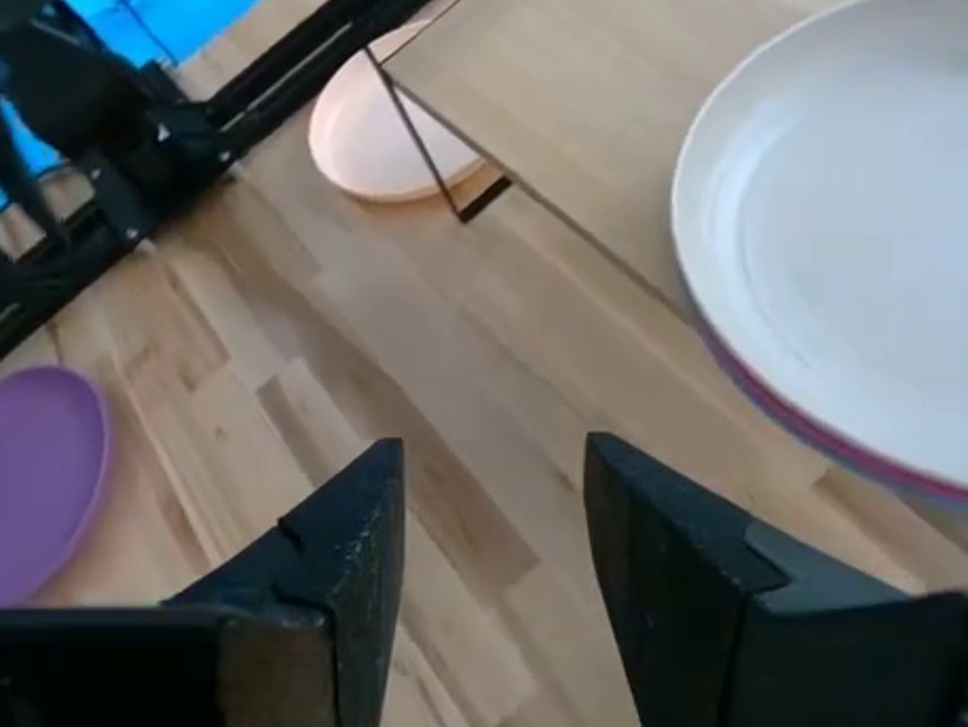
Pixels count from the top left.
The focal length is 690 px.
In the pointing direction, the distance still to close between the jaws and the matte cream plate at [886, 184] is 15.6 centimeters.
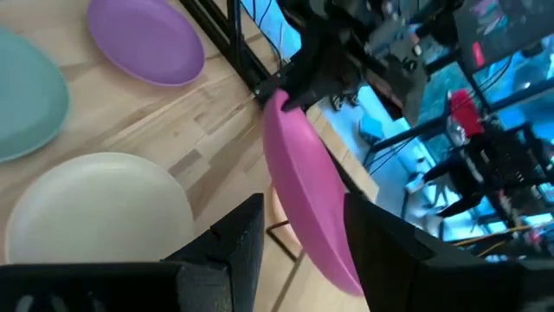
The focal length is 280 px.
In the pointing direction, the distance still to close between the jaws and the blue plate at [33, 87] is 27.7 centimeters.
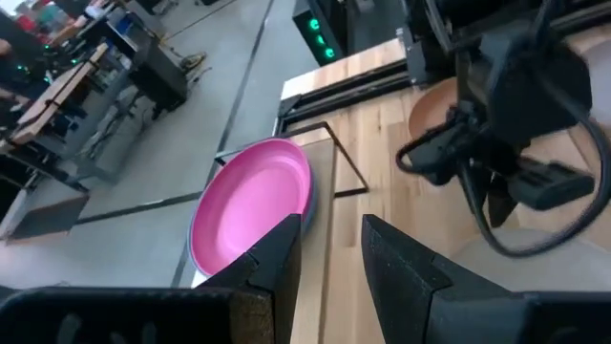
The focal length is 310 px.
In the pointing direction, the distance still to close between the jaws and the pale pink plate at [258, 191] is 29.6 centimeters.
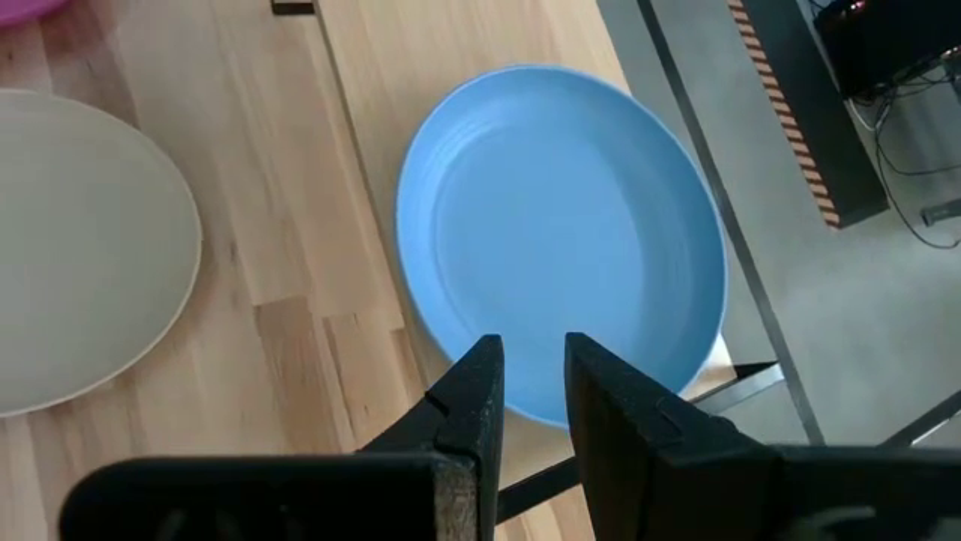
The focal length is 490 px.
In the pointing direction, the distance still to close between the jaws and the blue plate at [562, 241] is 15.9 centimeters.
